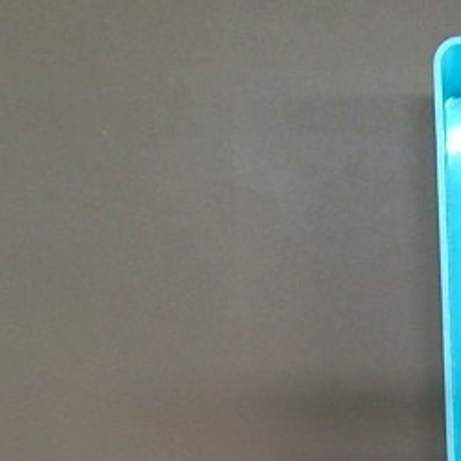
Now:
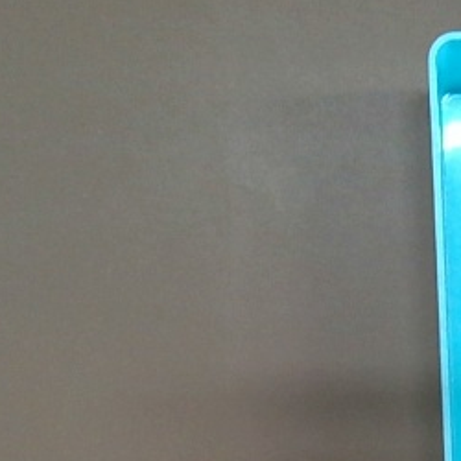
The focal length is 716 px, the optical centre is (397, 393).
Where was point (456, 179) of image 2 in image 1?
[460, 182]
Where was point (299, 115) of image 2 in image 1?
[304, 118]
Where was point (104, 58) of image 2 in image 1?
[110, 60]
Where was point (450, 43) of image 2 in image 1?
[455, 47]
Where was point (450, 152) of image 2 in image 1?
[454, 155]
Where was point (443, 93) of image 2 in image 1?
[448, 96]
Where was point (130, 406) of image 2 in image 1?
[133, 407]
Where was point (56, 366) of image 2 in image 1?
[60, 366]
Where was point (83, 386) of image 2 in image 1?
[87, 386]
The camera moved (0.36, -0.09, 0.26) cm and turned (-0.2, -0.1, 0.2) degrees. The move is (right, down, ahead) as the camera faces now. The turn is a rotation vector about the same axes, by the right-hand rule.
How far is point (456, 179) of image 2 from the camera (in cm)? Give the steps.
In image 1: (460, 182)
Lens distortion: small
Without the rotation = (460, 182) rotated by (0.2, 0.1, -0.2) degrees = (461, 179)
Parallax in x = 461 - 456 = 5 px, too small to triangulate
Depth by eye ≈ 51.1 cm
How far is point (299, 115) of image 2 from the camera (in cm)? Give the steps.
In image 1: (304, 118)
Lens distortion: small
Without the rotation = (304, 118) rotated by (0.2, 0.1, -0.2) degrees = (304, 116)
Parallax in x = 304 - 299 = 5 px, too small to triangulate
Depth by eye ≈ 50.4 cm
